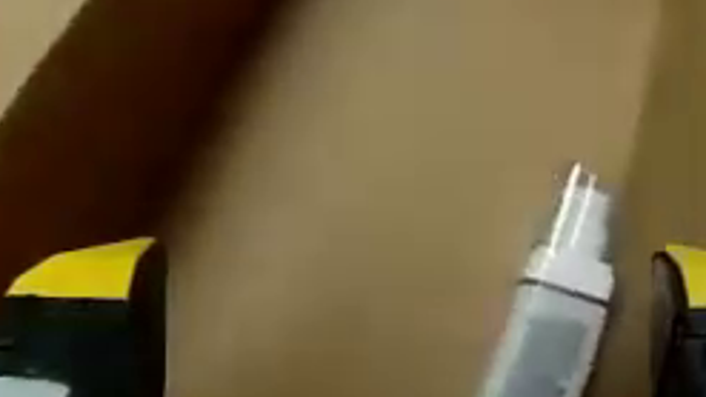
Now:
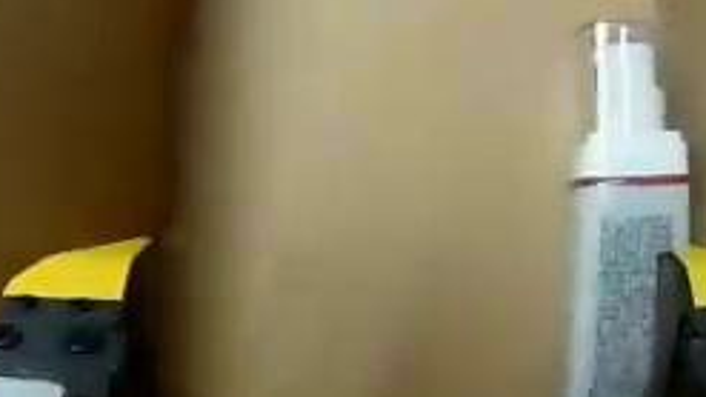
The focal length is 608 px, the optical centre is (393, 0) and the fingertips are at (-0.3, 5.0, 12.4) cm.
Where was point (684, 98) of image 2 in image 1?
[622, 244]
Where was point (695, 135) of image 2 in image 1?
[622, 274]
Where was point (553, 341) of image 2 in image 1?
out of view
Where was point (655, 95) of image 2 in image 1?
[601, 233]
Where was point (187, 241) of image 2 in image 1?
[173, 237]
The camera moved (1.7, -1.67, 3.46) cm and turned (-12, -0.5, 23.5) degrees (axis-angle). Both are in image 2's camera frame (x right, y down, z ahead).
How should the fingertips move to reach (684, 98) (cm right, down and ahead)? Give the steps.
Same point in image 1: (622, 244)
Lens distortion: too large to triangulate
Depth by eye: about 14.7 cm
Right of the camera: about 7.7 cm
Down from the camera: about 2.6 cm
From the fingertips = (right, down, depth) - fingertips = (7.7, 2.6, 14.7) - (-0.3, 5.0, 12.4) = (8.0, -2.4, 2.3) cm
Between the fingers? no
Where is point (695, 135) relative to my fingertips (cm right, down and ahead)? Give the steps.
Same point in image 1: (622, 274)
Lens distortion: too large to triangulate
Depth by eye: about 13.8 cm
Right of the camera: about 7.7 cm
Down from the camera: about 3.4 cm
From the fingertips = (right, down, depth) - fingertips = (7.7, 3.4, 13.8) - (-0.3, 5.0, 12.4) = (8.0, -1.6, 1.4) cm
Between the fingers? no
